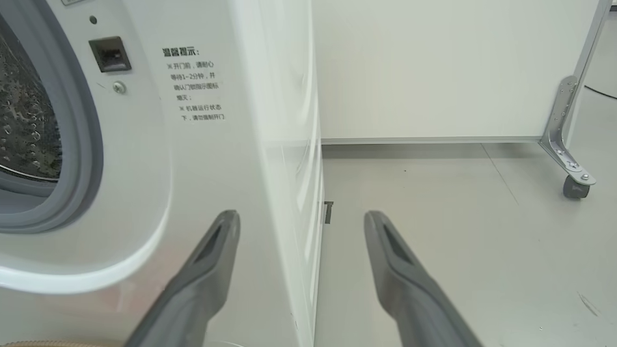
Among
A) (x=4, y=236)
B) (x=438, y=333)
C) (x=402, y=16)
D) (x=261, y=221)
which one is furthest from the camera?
(x=402, y=16)

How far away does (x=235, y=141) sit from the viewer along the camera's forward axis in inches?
8.75

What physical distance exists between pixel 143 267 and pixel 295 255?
15.8cm

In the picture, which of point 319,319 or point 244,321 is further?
point 319,319

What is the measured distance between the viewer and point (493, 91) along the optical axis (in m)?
0.822

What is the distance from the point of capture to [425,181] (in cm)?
87.5

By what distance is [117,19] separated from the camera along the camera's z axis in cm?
20.1

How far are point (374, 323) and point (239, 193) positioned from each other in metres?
0.405

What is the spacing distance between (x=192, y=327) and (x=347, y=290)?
563 mm

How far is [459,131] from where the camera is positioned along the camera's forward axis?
2.897ft

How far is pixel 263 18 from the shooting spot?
0.740 feet

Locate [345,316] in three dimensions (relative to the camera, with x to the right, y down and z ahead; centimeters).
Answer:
(6.6, 25.3, 53.9)

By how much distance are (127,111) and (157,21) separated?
80 millimetres

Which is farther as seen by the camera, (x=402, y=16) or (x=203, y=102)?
(x=402, y=16)

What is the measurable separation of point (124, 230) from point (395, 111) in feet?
2.409

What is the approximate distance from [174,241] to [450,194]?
72.1cm

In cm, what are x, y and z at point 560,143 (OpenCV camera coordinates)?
(65.3, -7.7, 85.6)

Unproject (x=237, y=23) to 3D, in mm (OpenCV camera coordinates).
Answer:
(-41, -84, 188)

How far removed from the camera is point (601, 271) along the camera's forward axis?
0.578 metres

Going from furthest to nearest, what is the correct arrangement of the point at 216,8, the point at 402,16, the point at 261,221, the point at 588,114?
the point at 588,114 > the point at 402,16 > the point at 261,221 > the point at 216,8

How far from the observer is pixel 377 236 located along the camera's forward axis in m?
0.099

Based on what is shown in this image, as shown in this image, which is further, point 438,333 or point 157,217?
point 157,217

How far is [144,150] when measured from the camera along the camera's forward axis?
0.251 m
